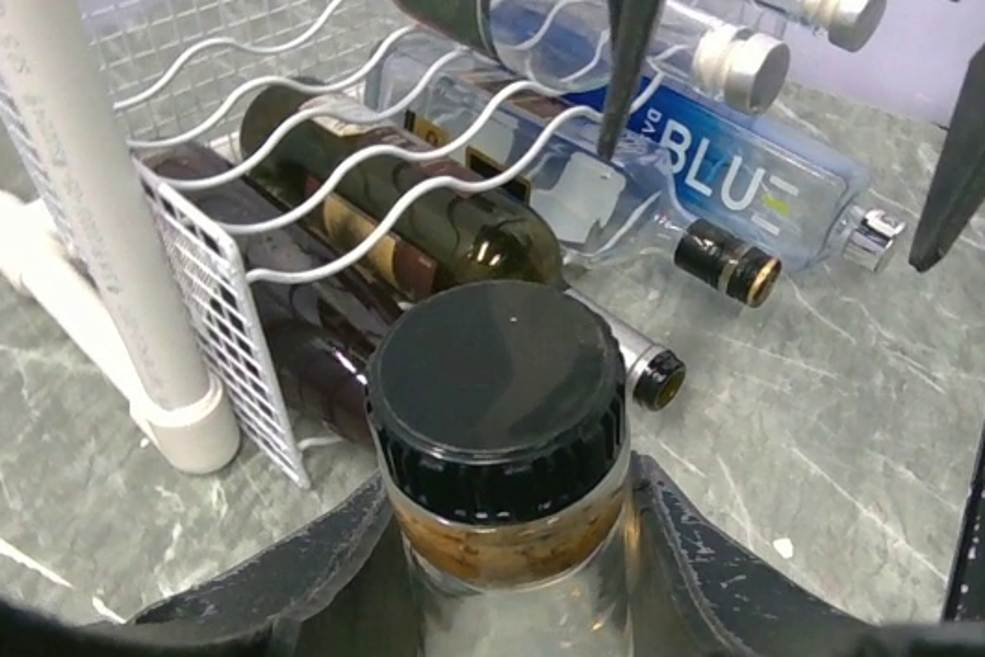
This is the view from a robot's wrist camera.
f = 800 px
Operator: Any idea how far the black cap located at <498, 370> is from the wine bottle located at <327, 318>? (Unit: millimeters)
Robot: 280 mm
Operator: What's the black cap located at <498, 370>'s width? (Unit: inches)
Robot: 1.1 in
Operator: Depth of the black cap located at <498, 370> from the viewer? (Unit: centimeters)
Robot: 8.7 cm
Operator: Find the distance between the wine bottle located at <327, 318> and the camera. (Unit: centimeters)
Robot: 34.9 cm
